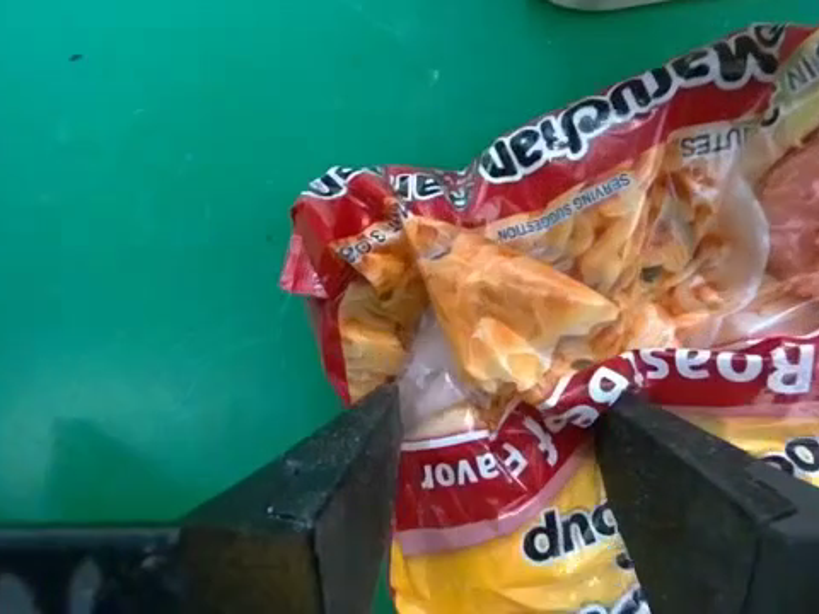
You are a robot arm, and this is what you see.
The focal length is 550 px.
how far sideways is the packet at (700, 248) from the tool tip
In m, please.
Right: 0.034 m
